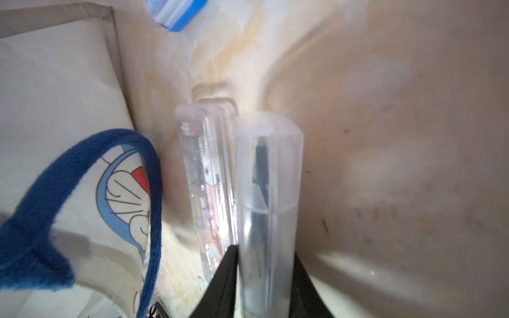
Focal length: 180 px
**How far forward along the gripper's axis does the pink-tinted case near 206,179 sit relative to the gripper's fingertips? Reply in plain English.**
The remaining forward travel before the fingers are even with the pink-tinted case near 206,179 is 3.9 cm.

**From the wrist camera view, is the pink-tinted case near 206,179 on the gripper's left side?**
Yes

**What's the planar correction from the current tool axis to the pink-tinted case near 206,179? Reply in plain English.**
Aligning the claw with the pink-tinted case near 206,179 in gripper coordinates takes 3.4 cm to the left and 2.1 cm up.

